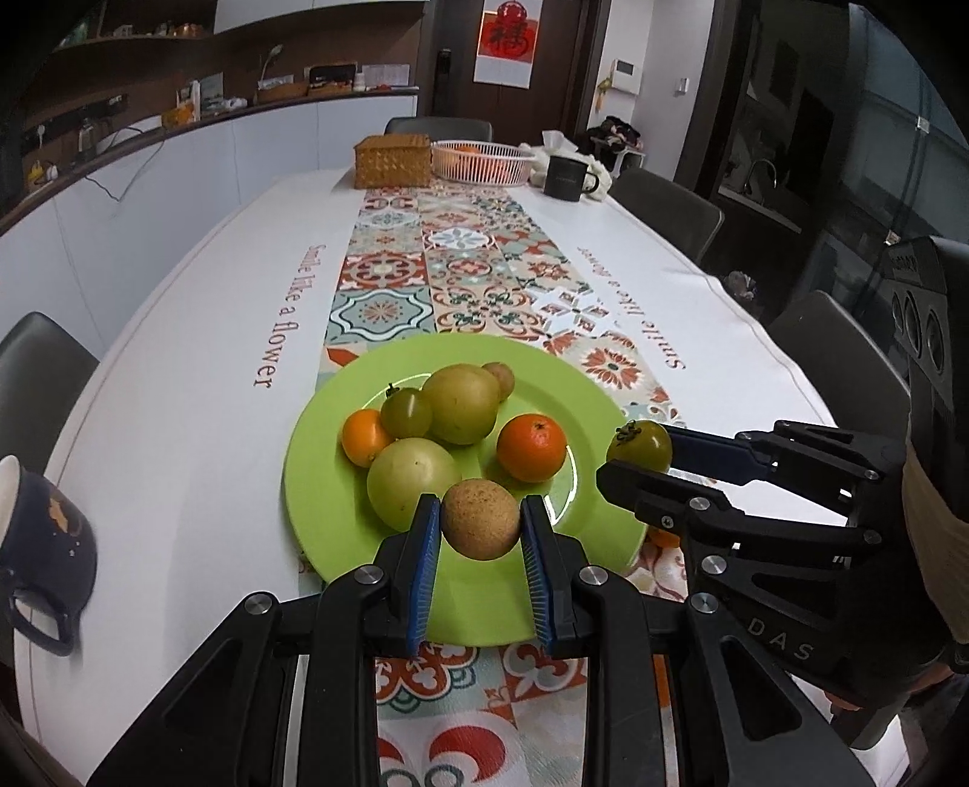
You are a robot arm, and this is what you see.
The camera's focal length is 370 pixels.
Prompt: If a sensor reports each object's distance from the lens in meters, which reading would be higher, the brown fruit seen at x=482, y=519 or the tangerine seen at x=531, y=448?
Response: The tangerine

Prompt: A robot ignoring depth compares the image sizes of the tangerine seen at x=531, y=448 and the brown fruit seen at x=482, y=519. Would it underestimate or overestimate the true size of the brown fruit seen at x=482, y=519 relative to the tangerine seen at x=531, y=448?
Response: Overestimate

